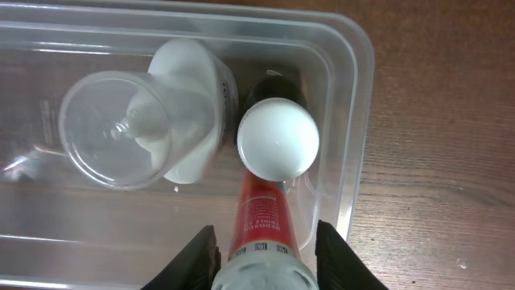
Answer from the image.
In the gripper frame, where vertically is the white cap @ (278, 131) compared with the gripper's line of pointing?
up 3.7 cm
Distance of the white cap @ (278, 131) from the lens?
9.2 cm
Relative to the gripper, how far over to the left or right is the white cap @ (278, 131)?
right 0.8 cm
